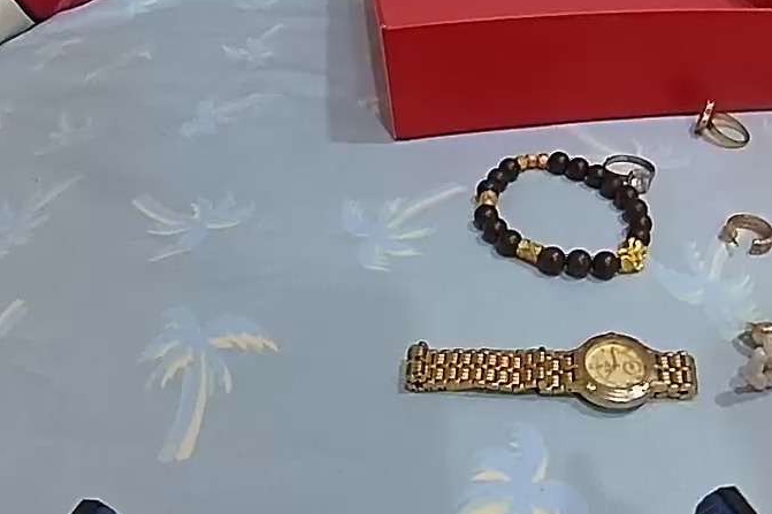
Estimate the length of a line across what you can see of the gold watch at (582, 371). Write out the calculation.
True span ≈ 7.8 cm
Edges: (402, 371), (696, 371)
Span in pixels = 696 − 402 = 294 px
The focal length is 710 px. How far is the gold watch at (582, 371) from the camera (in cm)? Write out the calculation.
Depth = focal length × true span / span in pixels = 710 × 7.8 / 294 = 18.8 cm
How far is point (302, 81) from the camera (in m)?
0.340
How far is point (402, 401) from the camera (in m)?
0.181
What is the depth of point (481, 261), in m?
0.221
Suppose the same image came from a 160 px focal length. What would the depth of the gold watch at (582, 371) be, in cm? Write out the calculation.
Depth = focal length × true span / span in pixels = 160 × 7.8 / 294 = 4.2 cm
